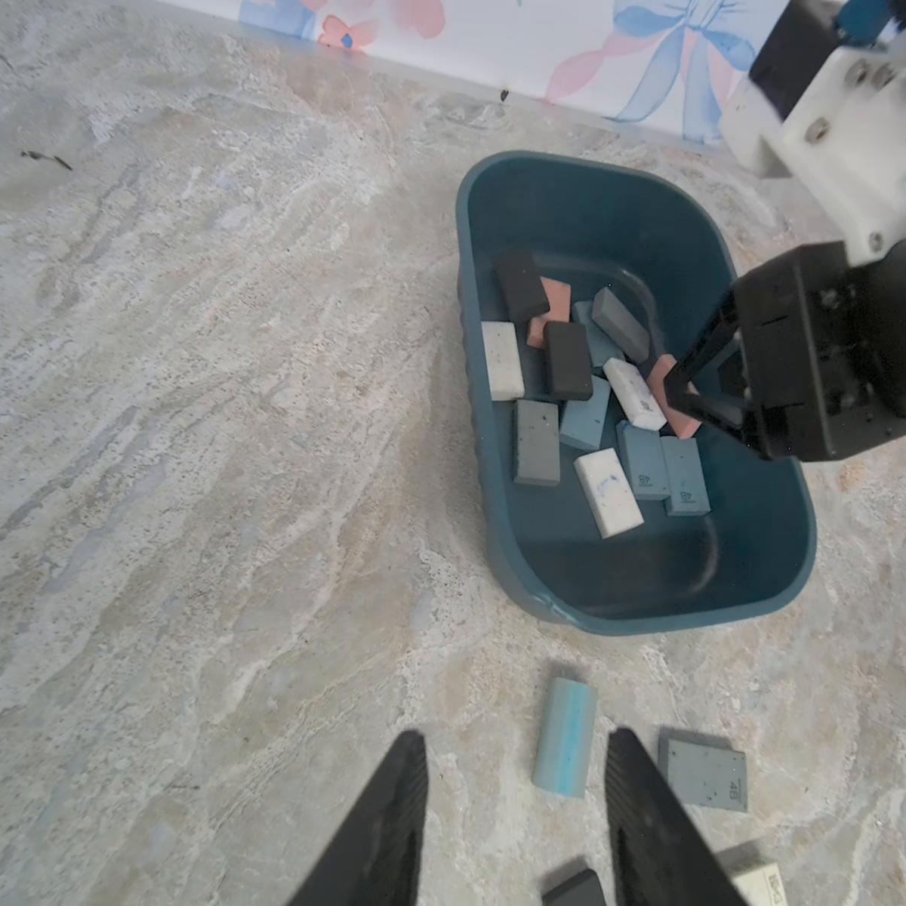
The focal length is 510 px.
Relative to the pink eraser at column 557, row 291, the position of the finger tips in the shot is lower.
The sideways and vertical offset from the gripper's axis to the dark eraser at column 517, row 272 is 0.001 m to the left and 0.044 m up.
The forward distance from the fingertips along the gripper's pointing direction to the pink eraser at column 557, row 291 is 0.268 m.
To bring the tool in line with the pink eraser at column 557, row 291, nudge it right.
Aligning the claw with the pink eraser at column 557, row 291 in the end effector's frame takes 0.024 m to the right and 0.032 m up.
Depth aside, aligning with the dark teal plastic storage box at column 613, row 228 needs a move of 0.061 m to the right and 0.065 m up.
